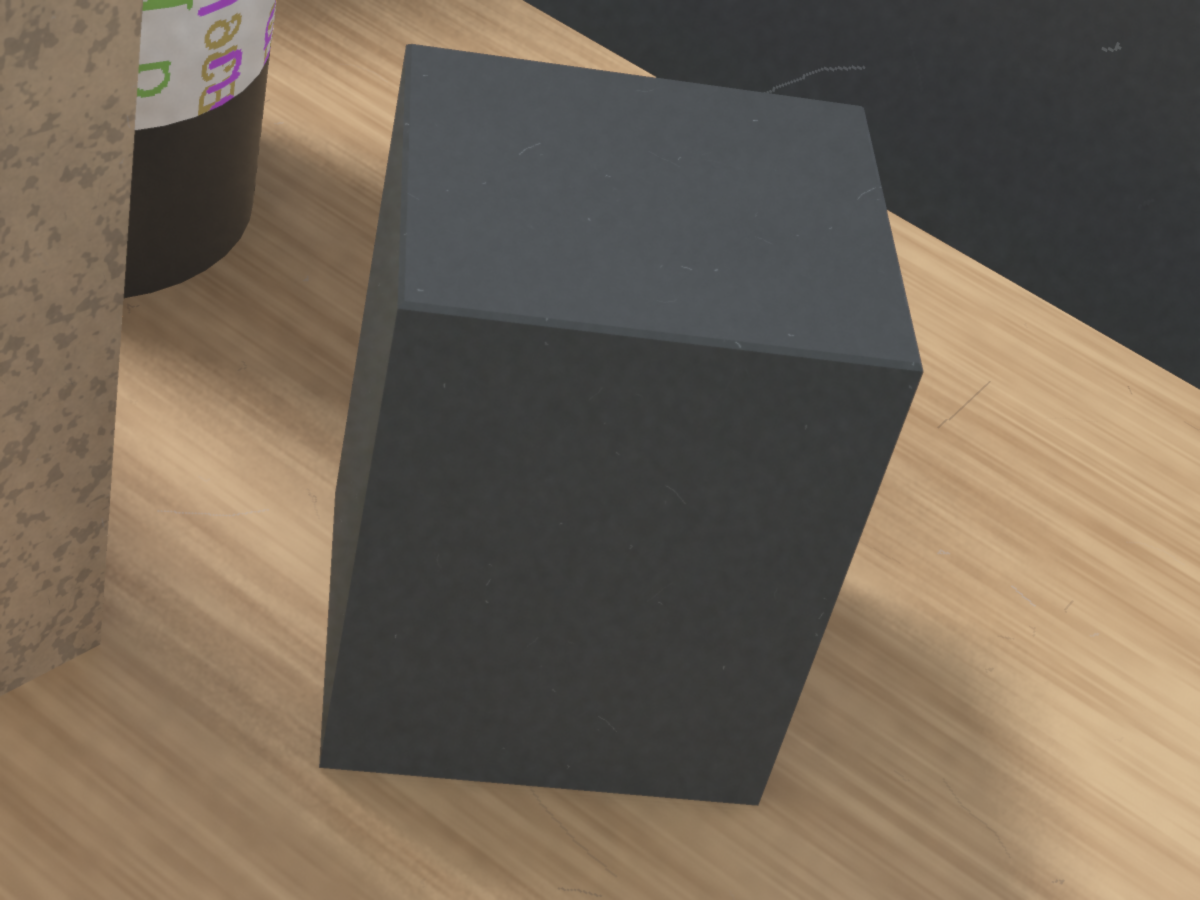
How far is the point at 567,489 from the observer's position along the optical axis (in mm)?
325

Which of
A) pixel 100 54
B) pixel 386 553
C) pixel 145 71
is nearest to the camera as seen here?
pixel 100 54

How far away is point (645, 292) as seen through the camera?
312mm

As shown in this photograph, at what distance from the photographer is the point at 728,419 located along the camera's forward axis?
1.040 ft

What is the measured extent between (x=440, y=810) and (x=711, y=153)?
0.372 feet

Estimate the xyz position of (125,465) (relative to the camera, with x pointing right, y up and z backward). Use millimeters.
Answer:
(-85, -3, -407)

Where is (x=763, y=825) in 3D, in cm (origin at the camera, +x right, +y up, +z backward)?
(2.7, -6.2, -37.5)

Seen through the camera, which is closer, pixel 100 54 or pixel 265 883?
pixel 100 54

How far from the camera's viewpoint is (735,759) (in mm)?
368

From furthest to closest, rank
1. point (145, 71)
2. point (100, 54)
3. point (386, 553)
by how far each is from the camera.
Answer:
1. point (145, 71)
2. point (386, 553)
3. point (100, 54)

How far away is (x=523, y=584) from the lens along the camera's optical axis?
33.8 cm

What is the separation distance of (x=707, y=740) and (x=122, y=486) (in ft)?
0.38

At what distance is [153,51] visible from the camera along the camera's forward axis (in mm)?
404

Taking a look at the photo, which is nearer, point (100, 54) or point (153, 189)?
point (100, 54)

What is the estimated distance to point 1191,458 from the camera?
0.47 metres

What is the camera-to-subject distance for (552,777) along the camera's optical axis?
0.37 m

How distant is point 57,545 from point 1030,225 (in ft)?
0.98

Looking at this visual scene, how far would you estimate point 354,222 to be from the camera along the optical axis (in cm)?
47.2

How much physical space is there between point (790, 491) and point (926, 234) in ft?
0.64

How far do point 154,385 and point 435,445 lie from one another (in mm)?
123

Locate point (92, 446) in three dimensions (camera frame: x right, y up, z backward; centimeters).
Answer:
(-7.6, 0.1, -34.2)

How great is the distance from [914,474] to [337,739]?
0.14 m
